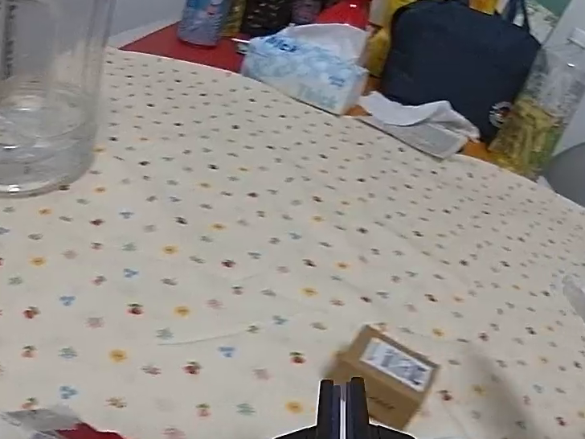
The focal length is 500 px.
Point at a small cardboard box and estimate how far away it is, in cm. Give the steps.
Location: (397, 376)
Edges: (343, 349), (421, 403)
Apparent span = √((421 − 343)² + (403 − 349)²) = 95 px
Actual span ≈ 4.6 cm
Distance from the camera = focal length × actual span / apparent span = 500 × 4.6 / 95 = 24.2 cm
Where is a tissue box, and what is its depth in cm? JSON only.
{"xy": [307, 71], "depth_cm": 54.0}
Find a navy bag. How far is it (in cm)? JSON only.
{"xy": [455, 53], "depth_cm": 64.9}
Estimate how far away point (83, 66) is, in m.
0.272
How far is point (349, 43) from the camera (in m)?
0.554
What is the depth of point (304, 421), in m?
0.229
